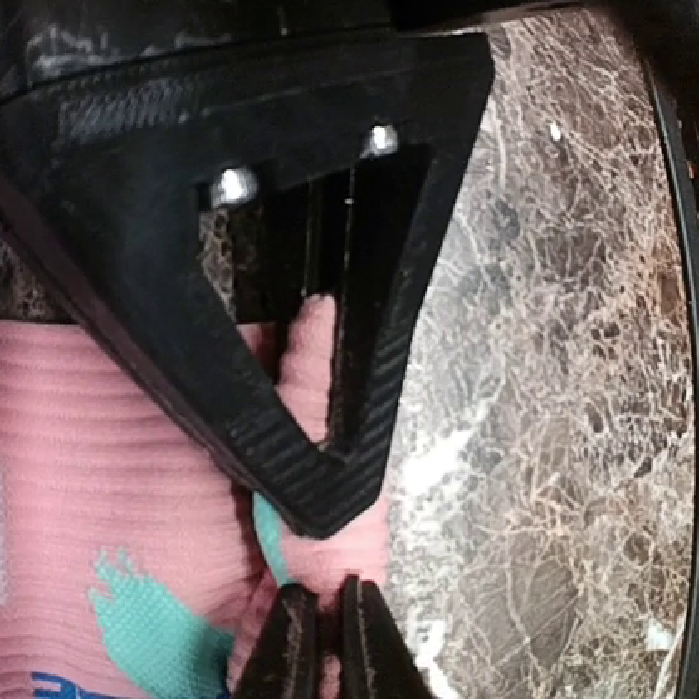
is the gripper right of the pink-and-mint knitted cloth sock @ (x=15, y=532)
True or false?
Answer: True.
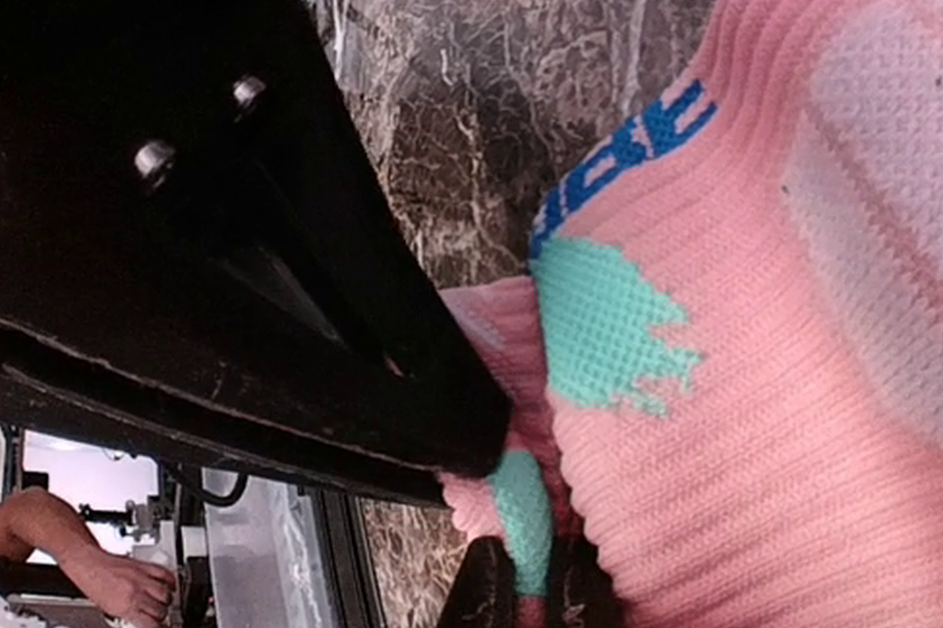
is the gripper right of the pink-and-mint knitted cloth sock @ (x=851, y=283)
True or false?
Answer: False.
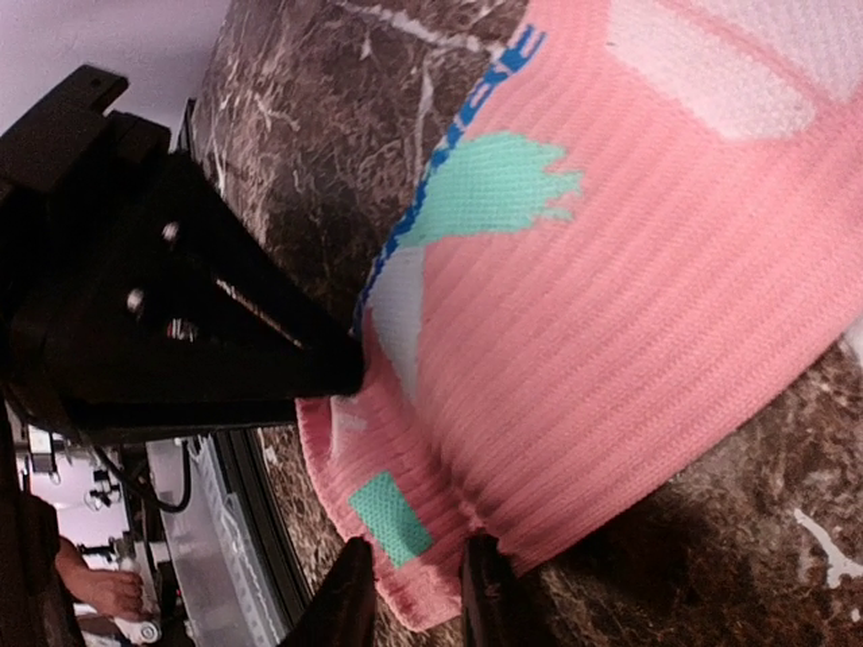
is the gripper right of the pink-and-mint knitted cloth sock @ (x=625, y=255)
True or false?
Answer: False.
